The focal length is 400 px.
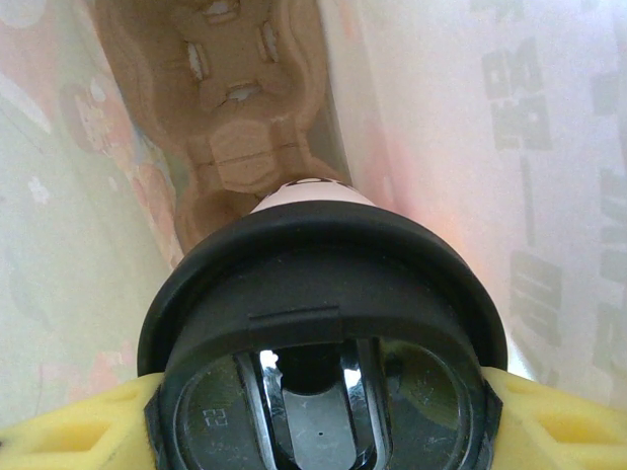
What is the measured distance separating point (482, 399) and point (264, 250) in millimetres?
55

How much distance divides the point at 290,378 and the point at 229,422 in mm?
16

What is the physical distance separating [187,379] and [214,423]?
1.4cm

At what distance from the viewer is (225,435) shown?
0.264ft

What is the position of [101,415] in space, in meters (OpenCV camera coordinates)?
(-0.039, 0.033, 0.072)

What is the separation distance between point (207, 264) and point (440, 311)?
0.05 m

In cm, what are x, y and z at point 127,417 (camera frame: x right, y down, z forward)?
(-3.4, 3.3, 7.1)

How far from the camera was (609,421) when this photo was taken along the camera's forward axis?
6.7 cm

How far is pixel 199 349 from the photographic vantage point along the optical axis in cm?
7.1

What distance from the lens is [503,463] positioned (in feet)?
0.24

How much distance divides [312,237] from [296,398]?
0.108 ft

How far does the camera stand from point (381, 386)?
7.8 centimetres

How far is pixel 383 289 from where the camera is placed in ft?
0.25

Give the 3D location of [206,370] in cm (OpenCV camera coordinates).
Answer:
(-2.0, 2.6, 7.4)

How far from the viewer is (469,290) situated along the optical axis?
0.287 feet

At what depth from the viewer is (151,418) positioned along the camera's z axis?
7.8 centimetres

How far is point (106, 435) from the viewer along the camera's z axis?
65 millimetres
